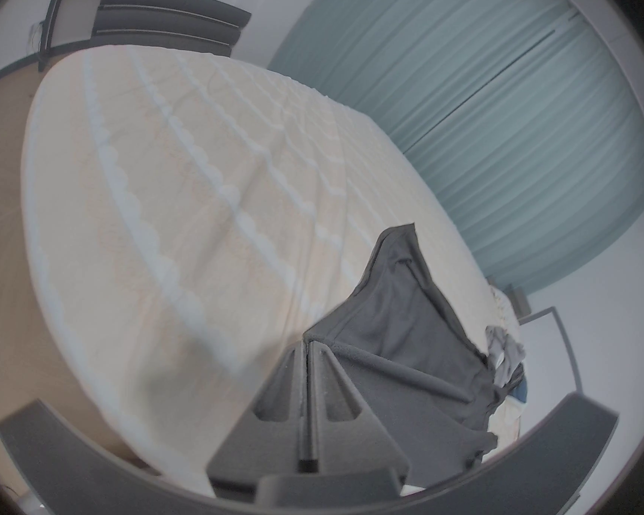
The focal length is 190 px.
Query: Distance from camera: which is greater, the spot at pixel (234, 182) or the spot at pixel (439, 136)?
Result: the spot at pixel (439, 136)
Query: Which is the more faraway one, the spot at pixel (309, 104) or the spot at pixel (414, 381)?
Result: the spot at pixel (309, 104)
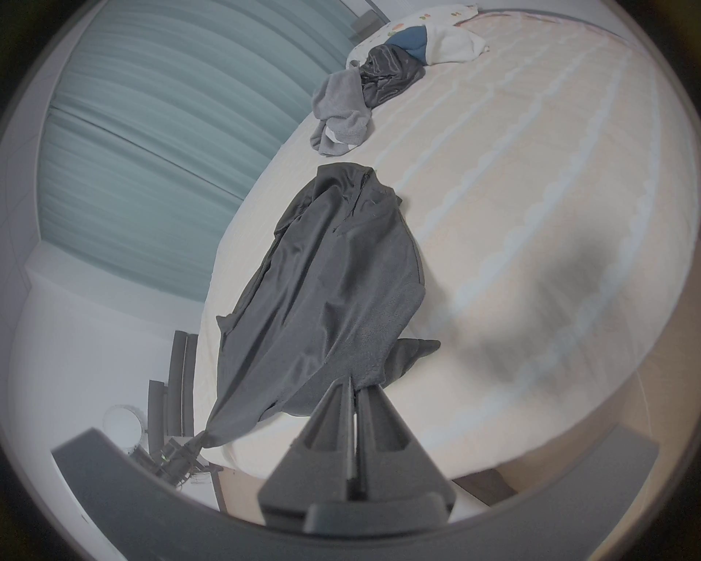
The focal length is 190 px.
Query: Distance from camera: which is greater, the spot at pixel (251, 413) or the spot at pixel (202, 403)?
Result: the spot at pixel (202, 403)
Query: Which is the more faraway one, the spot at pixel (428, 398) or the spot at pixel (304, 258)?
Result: the spot at pixel (304, 258)
